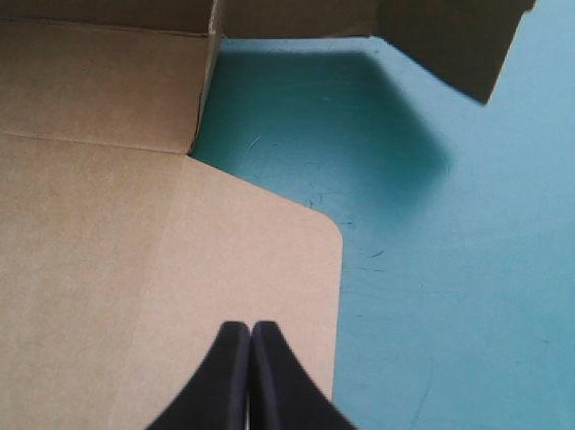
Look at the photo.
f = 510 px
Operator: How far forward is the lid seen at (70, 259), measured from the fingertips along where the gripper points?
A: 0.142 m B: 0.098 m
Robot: A
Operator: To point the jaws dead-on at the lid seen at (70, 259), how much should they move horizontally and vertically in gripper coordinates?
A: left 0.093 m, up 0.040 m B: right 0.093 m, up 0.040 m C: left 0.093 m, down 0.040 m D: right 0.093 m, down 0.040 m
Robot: C
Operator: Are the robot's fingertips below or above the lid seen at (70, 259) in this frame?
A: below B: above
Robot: A
